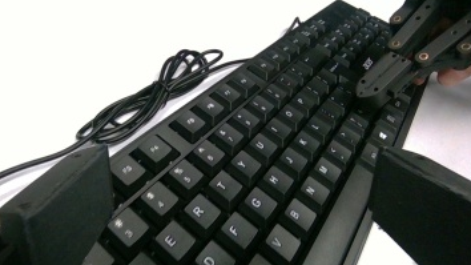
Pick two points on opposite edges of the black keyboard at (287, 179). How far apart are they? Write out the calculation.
True span ≈ 12.8 cm
Opposite edges: (155, 128), (367, 210)
Span in pixels = sqrt((367 - 155)^2 + (210 - 128)^2) = 227 px
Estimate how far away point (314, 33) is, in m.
0.272
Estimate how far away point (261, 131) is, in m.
0.180
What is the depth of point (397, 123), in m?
0.213
